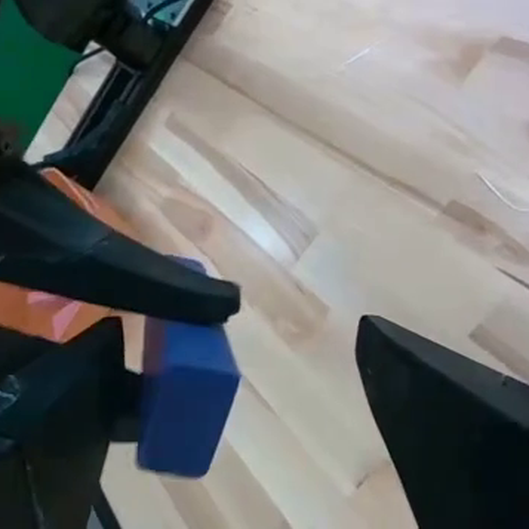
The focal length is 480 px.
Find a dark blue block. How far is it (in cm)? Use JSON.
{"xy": [184, 388], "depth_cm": 9.1}
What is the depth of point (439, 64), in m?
0.346
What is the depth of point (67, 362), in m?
0.081
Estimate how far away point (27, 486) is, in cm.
5.9
